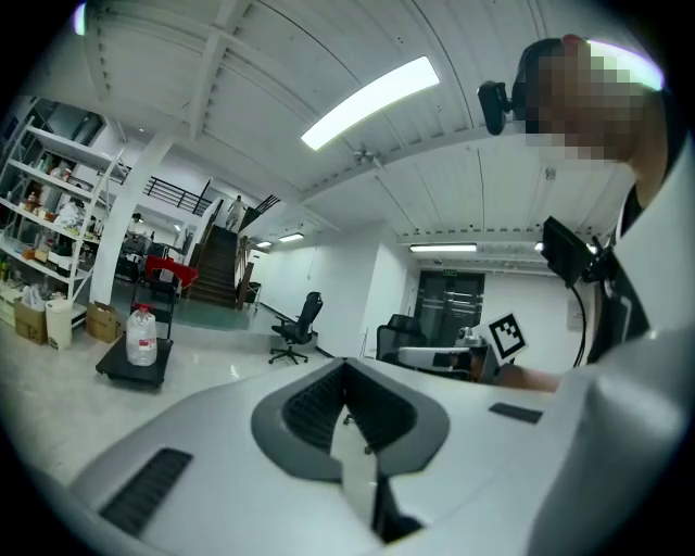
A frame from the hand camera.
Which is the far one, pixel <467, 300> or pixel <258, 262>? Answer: Pixel <258, 262>
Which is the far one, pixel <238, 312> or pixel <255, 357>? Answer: Pixel <238, 312>
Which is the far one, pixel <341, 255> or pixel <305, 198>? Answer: Pixel <341, 255>
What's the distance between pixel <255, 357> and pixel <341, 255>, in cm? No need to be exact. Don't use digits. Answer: Two hundred fifty-two centimetres
